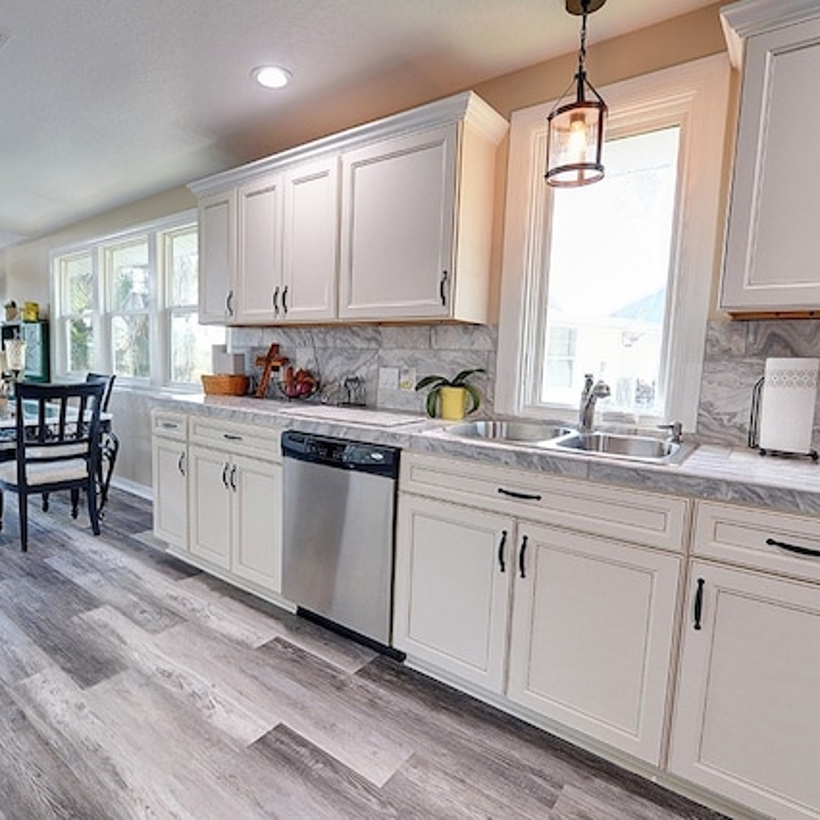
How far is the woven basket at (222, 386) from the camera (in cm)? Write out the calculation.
Edge pixels: (201, 384), (249, 385)
Physical size: about 30.4 cm
Size in pixels = sqrt((249 - 201)^2 + (385 - 384)^2) = 48 px
Focal length: about 520 px
Depth = focal length * physical size / size in pixels = 520 * 30.4 / 48 = 329.3 cm
